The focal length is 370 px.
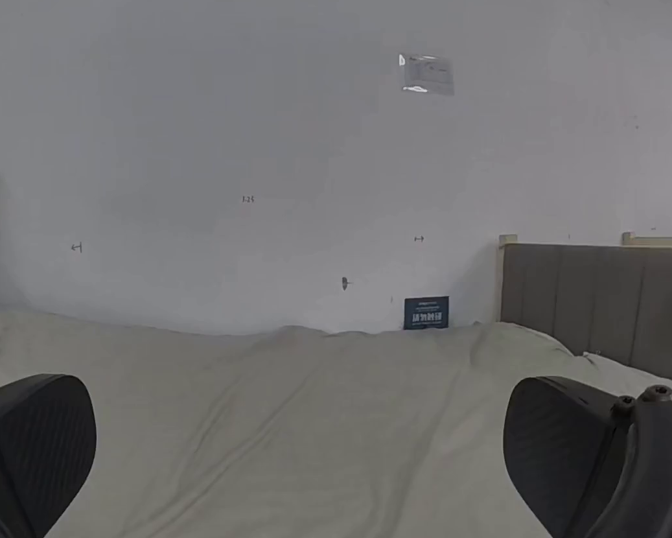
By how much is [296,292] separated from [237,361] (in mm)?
401

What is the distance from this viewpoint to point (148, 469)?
43.5cm

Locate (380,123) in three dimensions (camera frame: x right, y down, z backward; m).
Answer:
(0.167, -0.518, -1.253)

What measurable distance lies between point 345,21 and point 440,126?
0.552m

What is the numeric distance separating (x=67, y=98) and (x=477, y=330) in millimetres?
1731

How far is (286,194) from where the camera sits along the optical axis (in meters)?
1.223

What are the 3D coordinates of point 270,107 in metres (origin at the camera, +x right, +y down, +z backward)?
(-0.225, -0.560, -1.185)

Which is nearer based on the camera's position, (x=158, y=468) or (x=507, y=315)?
(x=158, y=468)

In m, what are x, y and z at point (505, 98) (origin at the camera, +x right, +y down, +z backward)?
(0.731, -0.673, -1.328)

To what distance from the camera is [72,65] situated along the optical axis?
1.032 metres

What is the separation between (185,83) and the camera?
44.25 inches

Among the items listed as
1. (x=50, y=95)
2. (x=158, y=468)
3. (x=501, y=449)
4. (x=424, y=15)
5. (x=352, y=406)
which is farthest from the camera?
(x=424, y=15)

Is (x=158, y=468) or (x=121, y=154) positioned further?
(x=121, y=154)

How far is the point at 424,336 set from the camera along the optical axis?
1213 millimetres

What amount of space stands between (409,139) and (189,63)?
866 mm

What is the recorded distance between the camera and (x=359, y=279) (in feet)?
4.238

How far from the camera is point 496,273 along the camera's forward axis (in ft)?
4.485

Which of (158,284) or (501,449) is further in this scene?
(158,284)

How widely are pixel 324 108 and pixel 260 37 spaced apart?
0.373m

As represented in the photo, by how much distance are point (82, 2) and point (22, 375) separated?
146.9 cm

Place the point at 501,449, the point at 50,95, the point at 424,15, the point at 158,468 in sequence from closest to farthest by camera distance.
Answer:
the point at 158,468
the point at 501,449
the point at 50,95
the point at 424,15

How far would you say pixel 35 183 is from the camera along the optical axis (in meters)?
1.064

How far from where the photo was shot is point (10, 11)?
923 mm
